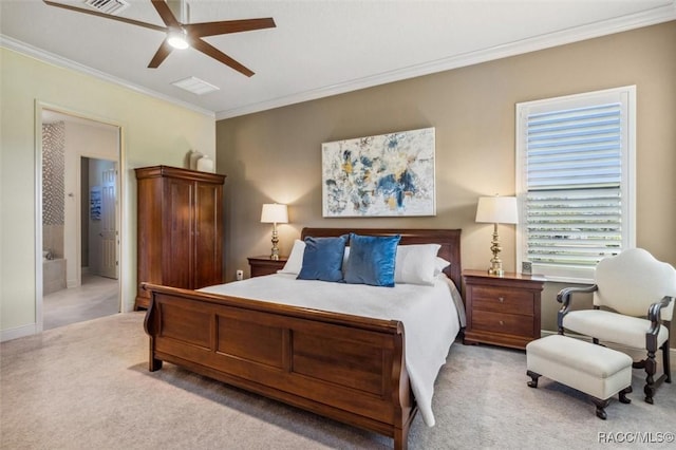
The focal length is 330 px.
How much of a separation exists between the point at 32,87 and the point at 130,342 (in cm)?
292

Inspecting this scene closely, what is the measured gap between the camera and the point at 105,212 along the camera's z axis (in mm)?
7137

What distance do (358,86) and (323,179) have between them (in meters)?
1.27

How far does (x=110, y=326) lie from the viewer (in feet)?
12.4

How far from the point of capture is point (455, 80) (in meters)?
3.68

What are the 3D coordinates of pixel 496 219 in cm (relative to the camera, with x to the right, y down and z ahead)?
(151, -6, 314)

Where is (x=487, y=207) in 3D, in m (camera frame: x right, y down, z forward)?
(1.46, -0.17, 3.22)

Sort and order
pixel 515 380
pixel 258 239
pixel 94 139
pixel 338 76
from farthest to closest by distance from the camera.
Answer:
pixel 94 139 > pixel 258 239 > pixel 338 76 > pixel 515 380

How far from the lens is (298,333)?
6.61ft

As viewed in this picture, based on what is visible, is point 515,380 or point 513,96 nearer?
point 515,380

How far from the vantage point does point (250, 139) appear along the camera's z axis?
207 inches

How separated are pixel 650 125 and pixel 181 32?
3921 millimetres

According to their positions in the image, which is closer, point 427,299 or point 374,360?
point 374,360

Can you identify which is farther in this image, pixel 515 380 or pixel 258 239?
pixel 258 239

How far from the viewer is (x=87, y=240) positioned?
7.41m

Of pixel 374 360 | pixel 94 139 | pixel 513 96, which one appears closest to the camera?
pixel 374 360

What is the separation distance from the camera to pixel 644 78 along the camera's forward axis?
2889 mm

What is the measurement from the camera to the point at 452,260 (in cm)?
361

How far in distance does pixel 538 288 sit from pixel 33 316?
5.11 metres

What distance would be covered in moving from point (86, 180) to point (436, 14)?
7.99 m

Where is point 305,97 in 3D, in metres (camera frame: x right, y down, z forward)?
(-0.45, -1.79, 4.64)

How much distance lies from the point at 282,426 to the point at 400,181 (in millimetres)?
2836

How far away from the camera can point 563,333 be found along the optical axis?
2.87m
